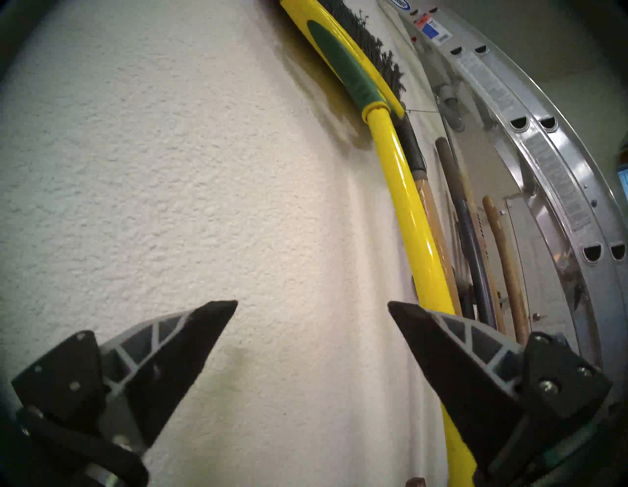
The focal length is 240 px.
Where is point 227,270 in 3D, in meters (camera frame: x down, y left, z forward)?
(0.018, 0.054, 0.151)

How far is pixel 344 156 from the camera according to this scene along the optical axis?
0.955 ft

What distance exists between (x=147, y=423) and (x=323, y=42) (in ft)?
1.04

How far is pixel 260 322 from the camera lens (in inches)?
6.28

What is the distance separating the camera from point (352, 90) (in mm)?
243

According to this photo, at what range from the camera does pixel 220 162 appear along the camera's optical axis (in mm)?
164

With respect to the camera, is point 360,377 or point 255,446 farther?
point 360,377

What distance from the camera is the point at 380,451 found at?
0.715 ft

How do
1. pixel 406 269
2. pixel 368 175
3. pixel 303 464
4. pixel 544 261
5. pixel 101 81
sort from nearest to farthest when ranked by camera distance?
pixel 101 81
pixel 303 464
pixel 368 175
pixel 406 269
pixel 544 261

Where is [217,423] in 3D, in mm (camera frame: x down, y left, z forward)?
(104, 54, 122)

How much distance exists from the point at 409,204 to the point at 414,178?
0.18 metres

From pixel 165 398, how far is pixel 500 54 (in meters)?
0.86

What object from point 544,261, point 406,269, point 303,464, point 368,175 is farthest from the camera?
point 544,261

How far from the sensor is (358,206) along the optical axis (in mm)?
287

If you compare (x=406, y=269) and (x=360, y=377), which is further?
(x=406, y=269)

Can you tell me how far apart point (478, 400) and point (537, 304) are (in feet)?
9.57

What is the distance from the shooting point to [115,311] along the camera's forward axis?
0.335 feet

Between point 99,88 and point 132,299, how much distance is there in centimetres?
12.5

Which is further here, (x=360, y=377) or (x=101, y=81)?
(x=360, y=377)

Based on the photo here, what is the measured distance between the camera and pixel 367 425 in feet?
0.70

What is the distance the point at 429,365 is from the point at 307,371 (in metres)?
0.12

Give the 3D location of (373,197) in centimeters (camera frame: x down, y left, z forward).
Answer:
(-6.1, -8.5, 32.3)

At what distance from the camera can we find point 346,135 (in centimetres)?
30.7
